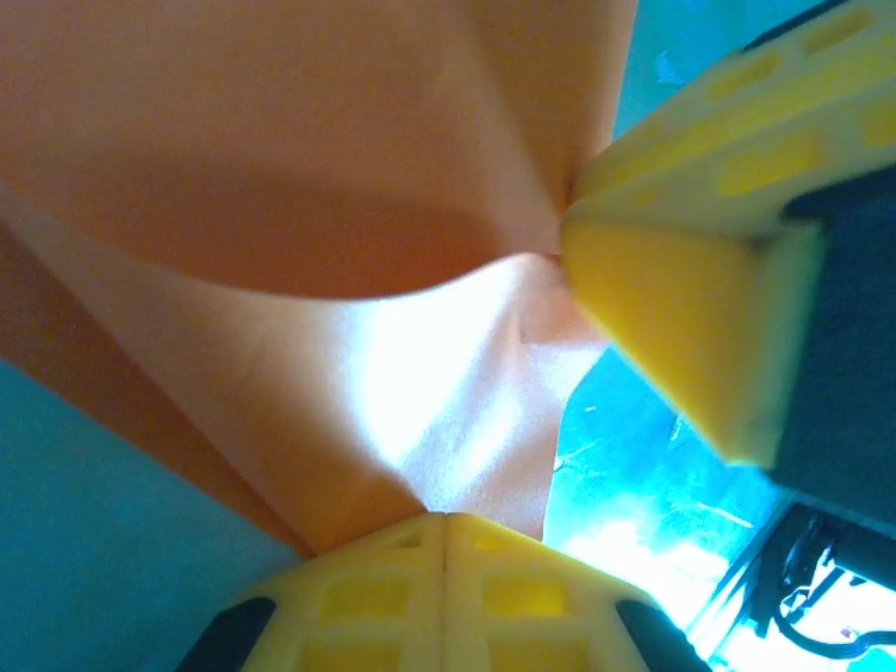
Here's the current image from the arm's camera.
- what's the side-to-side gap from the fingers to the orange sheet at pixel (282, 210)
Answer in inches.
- left 0.7 in
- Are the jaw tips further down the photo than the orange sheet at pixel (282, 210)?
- yes
